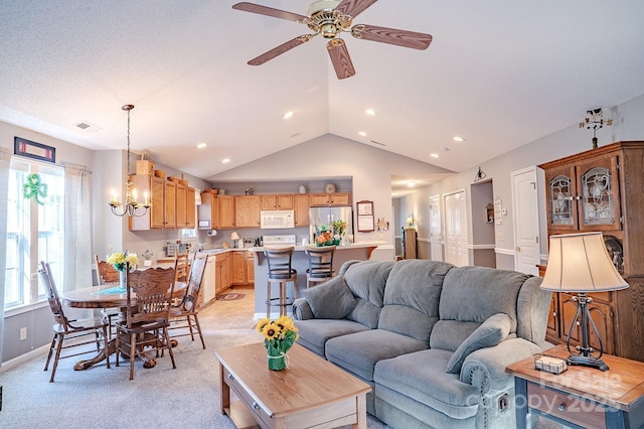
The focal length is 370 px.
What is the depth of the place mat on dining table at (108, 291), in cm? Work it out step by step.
Edge pixels: (93, 292), (126, 290)
Actual size ≈ 34.2 cm
Apparent size = √((126 − 93)² + (292 − 290)²) = 33 px
Depth = focal length × actual size / apparent size = 370 × 34.2 / 33 = 383.5 cm
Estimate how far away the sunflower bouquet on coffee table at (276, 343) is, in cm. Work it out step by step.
Edge pixels: (280, 316), (280, 371)
Actual size ≈ 35.1 cm
Apparent size = 371 − 316 = 55 px
Depth = focal length × actual size / apparent size = 370 × 35.1 / 55 = 236.1 cm
